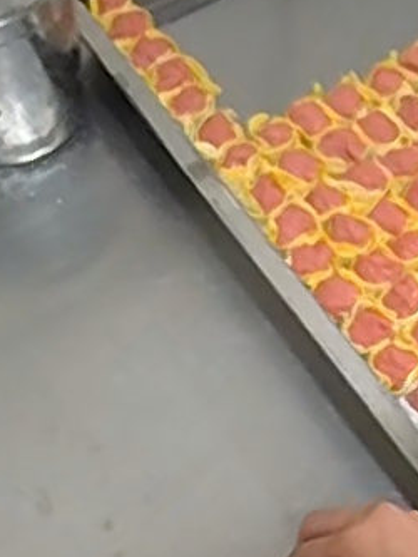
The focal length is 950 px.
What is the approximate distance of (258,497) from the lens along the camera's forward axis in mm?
533

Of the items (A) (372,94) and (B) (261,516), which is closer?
(B) (261,516)

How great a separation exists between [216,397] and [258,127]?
7.32 inches

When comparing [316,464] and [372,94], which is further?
[372,94]

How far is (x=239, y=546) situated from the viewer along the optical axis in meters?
0.520

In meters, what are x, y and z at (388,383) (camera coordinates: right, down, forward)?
(0.103, 0.061, 0.544)

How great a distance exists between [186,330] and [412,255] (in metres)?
0.147

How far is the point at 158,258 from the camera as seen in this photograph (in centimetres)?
64.6

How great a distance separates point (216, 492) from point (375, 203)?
211 mm

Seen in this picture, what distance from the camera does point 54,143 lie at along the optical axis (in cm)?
67.8

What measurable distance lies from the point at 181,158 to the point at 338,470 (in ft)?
0.722

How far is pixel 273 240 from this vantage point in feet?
1.950

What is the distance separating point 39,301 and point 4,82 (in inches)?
5.62

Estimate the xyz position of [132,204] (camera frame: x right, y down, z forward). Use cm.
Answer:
(-5.3, -4.9, 67.3)

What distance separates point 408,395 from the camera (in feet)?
1.776

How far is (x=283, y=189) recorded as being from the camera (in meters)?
0.616

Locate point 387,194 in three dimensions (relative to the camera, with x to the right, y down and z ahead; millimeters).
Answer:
(112, -51, 616)

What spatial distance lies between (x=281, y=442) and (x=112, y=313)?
141 mm

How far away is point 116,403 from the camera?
22.32 inches

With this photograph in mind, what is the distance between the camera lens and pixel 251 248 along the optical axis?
579 millimetres
